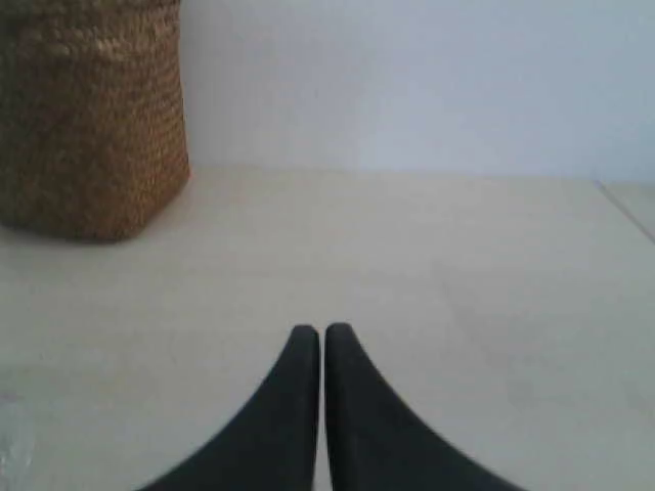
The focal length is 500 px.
**Please identify which of the surface at (300, 228) and the surface at (607, 126) is nearest the camera.**
surface at (300, 228)

**Under 0.2 m from the camera, the basket near (93, 114)? True or false?**
false

**What's the depth to the surface at (517, 138)? Report lengths in meters. Digits only.**
0.654

